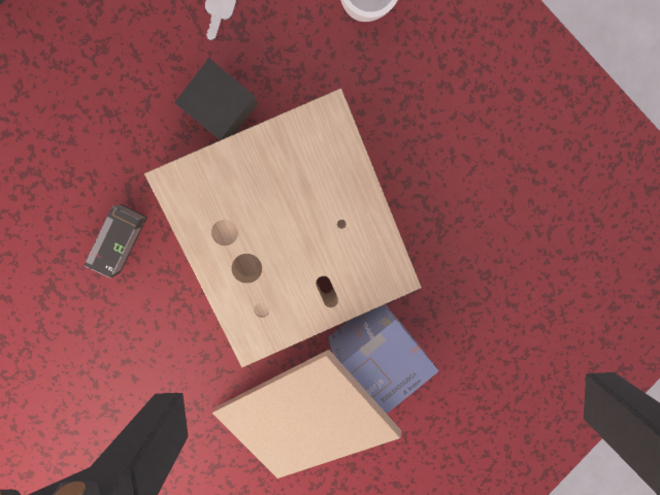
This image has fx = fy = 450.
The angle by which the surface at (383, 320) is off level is 90°.
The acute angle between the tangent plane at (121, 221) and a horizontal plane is 0°.
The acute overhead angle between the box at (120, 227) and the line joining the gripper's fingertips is 59°.
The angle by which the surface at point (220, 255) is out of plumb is 90°.
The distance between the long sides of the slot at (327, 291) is 1.3 cm.
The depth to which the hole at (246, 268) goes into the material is 2.8 cm.
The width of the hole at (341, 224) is 0.8 cm.
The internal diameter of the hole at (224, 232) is 2.2 cm.
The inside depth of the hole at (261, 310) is 0.4 cm.
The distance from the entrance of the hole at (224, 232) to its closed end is 0.8 cm.
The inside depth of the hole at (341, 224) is 1.1 cm.
